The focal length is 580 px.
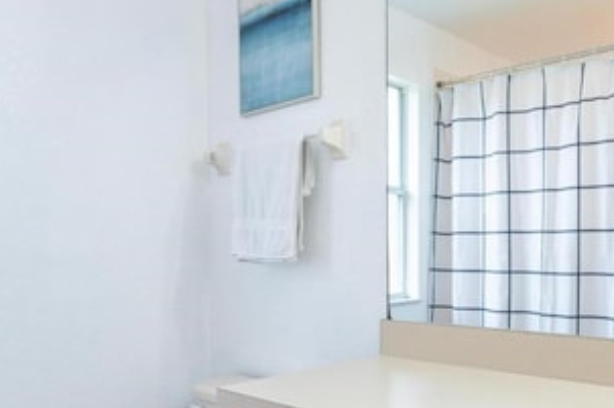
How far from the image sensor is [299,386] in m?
1.36

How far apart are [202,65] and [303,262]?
1.01 metres

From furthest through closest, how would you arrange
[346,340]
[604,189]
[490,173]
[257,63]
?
[257,63]
[346,340]
[490,173]
[604,189]

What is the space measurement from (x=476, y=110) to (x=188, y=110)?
1.30 metres

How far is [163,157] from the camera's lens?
94.9 inches

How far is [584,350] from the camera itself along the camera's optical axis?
1.25 meters

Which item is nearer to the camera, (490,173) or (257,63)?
(490,173)

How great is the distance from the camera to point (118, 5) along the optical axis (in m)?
2.33

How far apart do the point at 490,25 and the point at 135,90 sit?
1.39 meters

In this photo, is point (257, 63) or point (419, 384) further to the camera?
point (257, 63)

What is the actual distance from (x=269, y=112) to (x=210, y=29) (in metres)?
0.57

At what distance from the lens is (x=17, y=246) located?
2.05m

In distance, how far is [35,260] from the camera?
6.83 ft

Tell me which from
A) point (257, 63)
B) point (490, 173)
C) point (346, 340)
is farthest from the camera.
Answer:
point (257, 63)

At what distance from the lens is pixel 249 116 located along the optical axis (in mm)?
2301

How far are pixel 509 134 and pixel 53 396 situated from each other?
1718mm

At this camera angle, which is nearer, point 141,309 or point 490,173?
point 490,173

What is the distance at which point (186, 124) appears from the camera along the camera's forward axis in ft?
8.13

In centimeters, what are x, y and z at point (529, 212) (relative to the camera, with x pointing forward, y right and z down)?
(147, 60, 2)

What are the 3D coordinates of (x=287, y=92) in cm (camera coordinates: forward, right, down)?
(210, -5, -39)

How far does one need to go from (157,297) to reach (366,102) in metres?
1.14

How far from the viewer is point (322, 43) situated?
2.00 meters

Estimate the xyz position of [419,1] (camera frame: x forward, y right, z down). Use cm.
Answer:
(171, 35, -60)
